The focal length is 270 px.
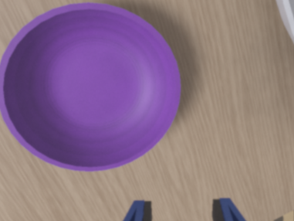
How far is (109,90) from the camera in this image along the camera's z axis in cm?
17.1

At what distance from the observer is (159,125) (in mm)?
169

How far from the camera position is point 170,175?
20.9 cm

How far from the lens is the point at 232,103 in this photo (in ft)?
0.647

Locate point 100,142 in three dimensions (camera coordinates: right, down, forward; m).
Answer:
(-0.029, 0.020, 0.176)

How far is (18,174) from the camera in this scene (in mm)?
184

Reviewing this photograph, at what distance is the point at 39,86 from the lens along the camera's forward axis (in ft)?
0.524

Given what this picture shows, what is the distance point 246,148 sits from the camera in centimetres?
21.6

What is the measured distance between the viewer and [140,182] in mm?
206

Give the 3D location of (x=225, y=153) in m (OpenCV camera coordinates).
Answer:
(0.063, 0.034, 0.213)

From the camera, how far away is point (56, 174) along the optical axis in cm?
18.9

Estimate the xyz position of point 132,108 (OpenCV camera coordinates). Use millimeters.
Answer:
(-9, -1, 177)
